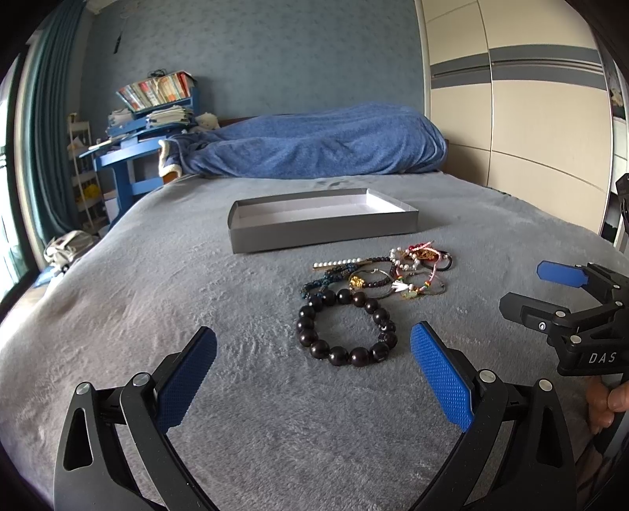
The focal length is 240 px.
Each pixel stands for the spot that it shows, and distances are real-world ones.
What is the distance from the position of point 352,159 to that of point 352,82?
110.2 centimetres

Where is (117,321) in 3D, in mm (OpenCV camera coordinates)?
(-211, 66, 189)

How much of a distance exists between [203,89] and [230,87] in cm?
21.4

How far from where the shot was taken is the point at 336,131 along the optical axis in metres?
1.08

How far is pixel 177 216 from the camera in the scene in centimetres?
50.3

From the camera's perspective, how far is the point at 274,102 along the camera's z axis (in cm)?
152.6

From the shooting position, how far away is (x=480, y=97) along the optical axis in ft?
3.54

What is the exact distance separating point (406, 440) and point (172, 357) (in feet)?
0.41

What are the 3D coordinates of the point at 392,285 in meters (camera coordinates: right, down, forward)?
(0.080, 0.026, 0.238)

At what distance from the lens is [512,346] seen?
0.477 ft

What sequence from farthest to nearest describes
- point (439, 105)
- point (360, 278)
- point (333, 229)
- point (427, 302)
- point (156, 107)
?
point (439, 105), point (156, 107), point (333, 229), point (360, 278), point (427, 302)

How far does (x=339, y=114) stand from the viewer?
3.868ft

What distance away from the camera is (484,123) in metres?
1.13

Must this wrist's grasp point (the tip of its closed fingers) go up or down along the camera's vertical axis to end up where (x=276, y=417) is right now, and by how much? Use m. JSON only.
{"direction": "down", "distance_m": 0.059}

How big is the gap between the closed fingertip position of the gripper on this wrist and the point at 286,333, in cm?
6.8

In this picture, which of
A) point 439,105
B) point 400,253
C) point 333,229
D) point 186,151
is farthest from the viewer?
point 439,105

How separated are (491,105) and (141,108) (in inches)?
94.84

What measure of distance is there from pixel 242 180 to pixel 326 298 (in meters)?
0.84

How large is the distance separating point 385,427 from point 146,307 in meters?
0.25

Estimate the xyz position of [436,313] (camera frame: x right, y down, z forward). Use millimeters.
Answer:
(112, 49, 199)

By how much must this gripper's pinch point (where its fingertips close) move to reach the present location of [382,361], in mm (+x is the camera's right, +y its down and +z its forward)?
(49, 38, 27)

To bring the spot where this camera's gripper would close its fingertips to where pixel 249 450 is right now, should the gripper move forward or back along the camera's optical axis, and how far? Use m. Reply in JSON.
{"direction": "back", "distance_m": 0.031}

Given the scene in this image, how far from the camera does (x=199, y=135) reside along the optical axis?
1128 mm

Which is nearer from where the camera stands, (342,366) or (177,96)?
(342,366)

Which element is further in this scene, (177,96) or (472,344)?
(177,96)

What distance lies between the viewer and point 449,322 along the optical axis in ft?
0.61

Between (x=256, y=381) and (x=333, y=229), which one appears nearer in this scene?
(x=256, y=381)
